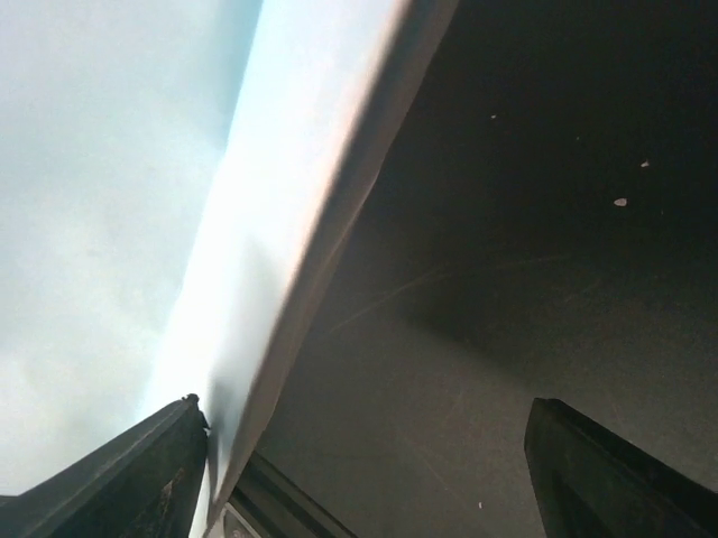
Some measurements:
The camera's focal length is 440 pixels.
<question>the depth at the point at (321, 353)? No need to be exact. Answer in a sentence.</question>
<answer>The depth of the point at (321, 353) is 32 cm.</answer>
<question>How much farther than the point at (143, 500) is the point at (565, 272) from the camera? No need to be exact. Answer in a sentence.</question>
<answer>The depth offset of the point at (565, 272) relative to the point at (143, 500) is 14 cm.</answer>
<question>Taking depth into account, what's the distance between the point at (380, 356) and the point at (628, 471)? No need to be exact. Answer in a sentence.</question>
<answer>The straight-line distance between the point at (380, 356) and the point at (628, 471) is 22 cm.</answer>
<question>Check which of the point at (460, 371) and the point at (628, 471) is farther from the camera. Answer in a sentence.</question>
<answer>When the point at (460, 371) and the point at (628, 471) are compared by camera distance, the farther is the point at (460, 371).</answer>
<question>Does the point at (681, 331) lie beyond 10 cm of the camera? Reply YES or NO.</question>
<answer>YES</answer>
